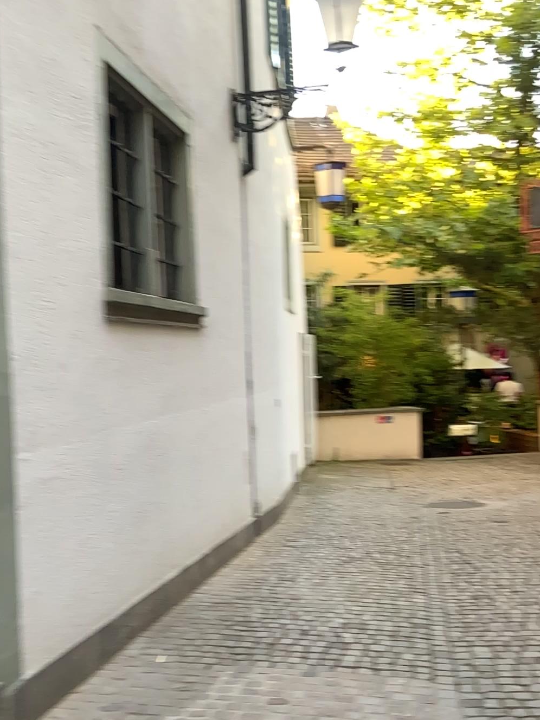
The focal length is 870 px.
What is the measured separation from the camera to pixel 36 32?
3.82 metres

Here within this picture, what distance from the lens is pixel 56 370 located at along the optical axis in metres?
3.92

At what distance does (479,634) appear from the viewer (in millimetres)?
4567

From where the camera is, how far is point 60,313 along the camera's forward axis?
4.00m

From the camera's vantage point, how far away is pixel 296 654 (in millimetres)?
4245

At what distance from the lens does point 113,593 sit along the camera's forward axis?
450 cm

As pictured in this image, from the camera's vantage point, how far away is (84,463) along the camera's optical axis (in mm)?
4199

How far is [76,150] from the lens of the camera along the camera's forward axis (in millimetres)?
4243

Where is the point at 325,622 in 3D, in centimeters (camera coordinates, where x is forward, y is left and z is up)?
(481, -30, -146)

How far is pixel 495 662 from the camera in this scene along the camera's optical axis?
13.5 ft

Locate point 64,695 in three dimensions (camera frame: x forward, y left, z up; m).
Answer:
(3.62, 0.86, -1.41)
